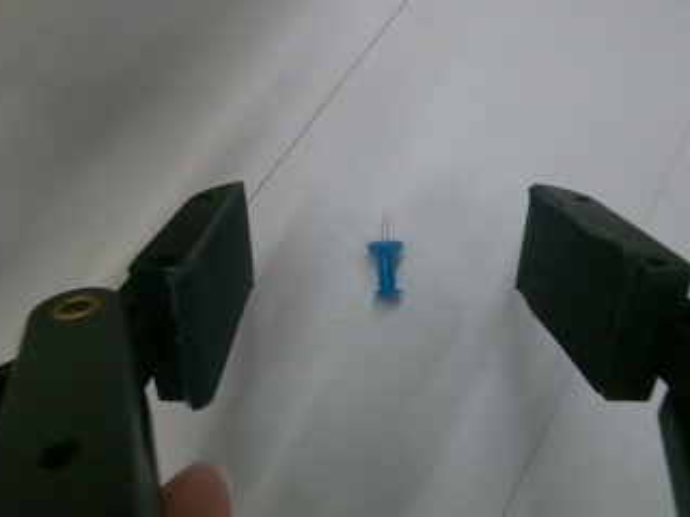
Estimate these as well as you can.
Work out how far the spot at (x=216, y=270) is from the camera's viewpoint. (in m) 0.083
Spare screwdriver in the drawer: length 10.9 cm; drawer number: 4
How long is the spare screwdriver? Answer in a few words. 10.9 cm long
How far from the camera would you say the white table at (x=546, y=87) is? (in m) 0.135
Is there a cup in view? No, there's no cup.
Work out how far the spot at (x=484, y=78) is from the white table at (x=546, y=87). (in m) 0.019
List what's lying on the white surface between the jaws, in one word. Pushpin
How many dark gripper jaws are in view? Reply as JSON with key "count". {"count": 2}
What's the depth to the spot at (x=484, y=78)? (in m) 0.134
